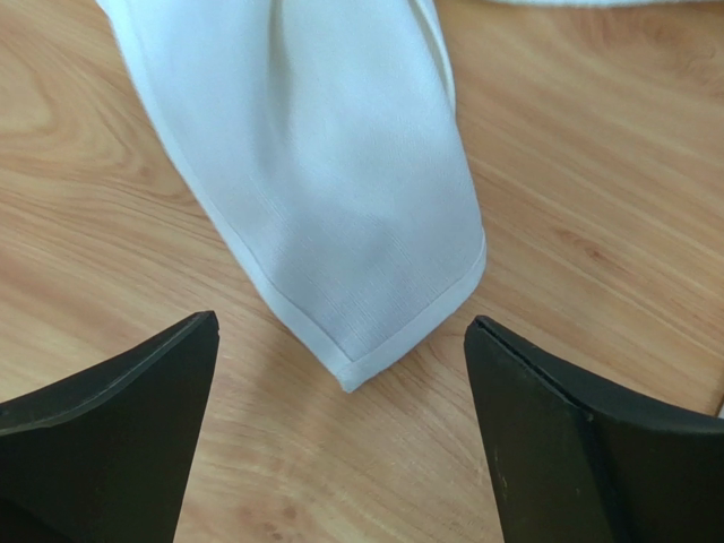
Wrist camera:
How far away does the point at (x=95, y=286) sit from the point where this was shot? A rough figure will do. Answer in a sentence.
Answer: The estimated depth of the point at (x=95, y=286) from the camera is 20 centimetres.
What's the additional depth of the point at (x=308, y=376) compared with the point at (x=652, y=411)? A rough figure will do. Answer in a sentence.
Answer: From the camera, the point at (x=308, y=376) is more distant than the point at (x=652, y=411) by 13 centimetres.
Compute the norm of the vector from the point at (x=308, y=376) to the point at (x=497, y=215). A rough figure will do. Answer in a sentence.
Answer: The segment joining the point at (x=308, y=376) and the point at (x=497, y=215) has a length of 11 centimetres.
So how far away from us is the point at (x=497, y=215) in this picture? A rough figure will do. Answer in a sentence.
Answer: In this image, the depth of the point at (x=497, y=215) is roughly 22 centimetres.
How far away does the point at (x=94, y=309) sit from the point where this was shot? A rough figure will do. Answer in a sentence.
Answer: The depth at the point at (x=94, y=309) is 20 centimetres.
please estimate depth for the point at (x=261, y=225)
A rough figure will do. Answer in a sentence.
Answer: Measured from the camera, the point at (x=261, y=225) is 20 centimetres away.
